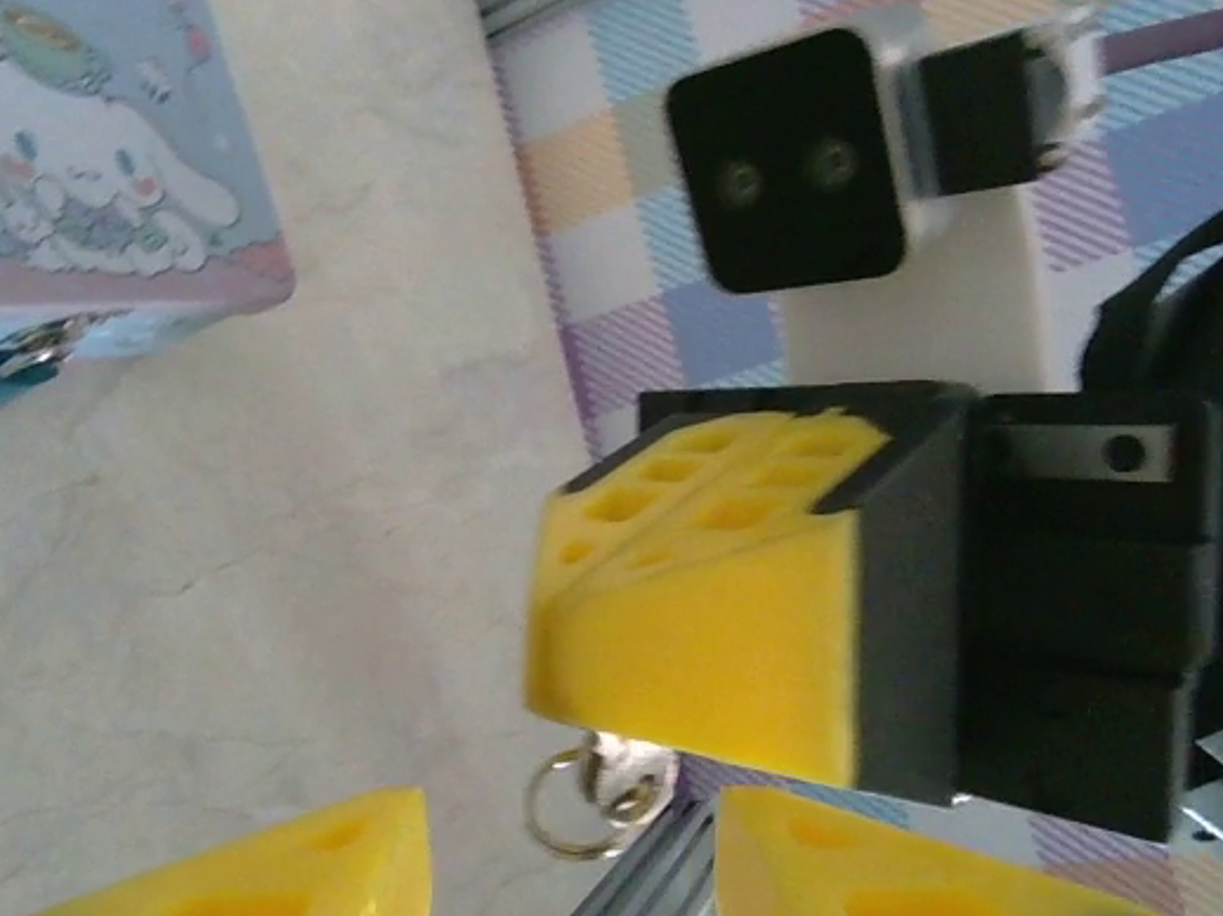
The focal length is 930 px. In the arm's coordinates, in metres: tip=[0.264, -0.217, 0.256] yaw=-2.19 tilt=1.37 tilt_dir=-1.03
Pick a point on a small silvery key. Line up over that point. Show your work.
Small silvery key: at (626, 768)
Where the gripper would land: left of the image
Error right in the image ~ 0.021 m
Error up in the image ~ 0.014 m
Image right, in the arm's axes = (cos(yaw), sin(yaw)) = (cos(-2.19), sin(-2.19)) = (-0.580, -0.814)
Image up, in the arm's axes = (-sin(yaw), cos(yaw)) = (0.814, -0.580)
Move = error right * image right + error up * image up = 0.021 * (-0.580, -0.814) + 0.014 * (0.814, -0.580) = (-0.001, -0.025) m
New position = tip + move = (0.264, -0.217) + (-0.001, -0.025) = (0.263, -0.242) m
Length of the move = sqrt((-0.001)**2 + (-0.025)**2) = 0.025 m
Lined up before the move (within 0.02 m)? 0.025 >= 0.02, so no
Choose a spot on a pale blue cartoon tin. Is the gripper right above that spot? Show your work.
Pale blue cartoon tin: at (38, 140)
Where the gripper would land: left of the image
Error right in the image ~ -0.024 m, ignoring height (the point only appears right of the landing spot because of the viewpoint)
Error up in the image ~ 0.205 m
Image right, in the arm's axes = (cos(yaw), sin(yaw)) = (cos(-2.19), sin(-2.19)) = (-0.580, -0.814)
Image up, in the arm's axes = (-sin(yaw), cos(yaw)) = (0.814, -0.580)
Move = error right * image right + error up * image up = -0.024 * (-0.580, -0.814) + 0.205 * (0.814, -0.580) = (0.181, -0.099) m
New position = tip + move = (0.264, -0.217) + (0.181, -0.099) = (0.445, -0.316) m
Length of the move = sqrt(0.181**2 + (-0.099)**2) = 0.206 m
Lined up (within 0.02 m)? 0.206 >= 0.02, so no
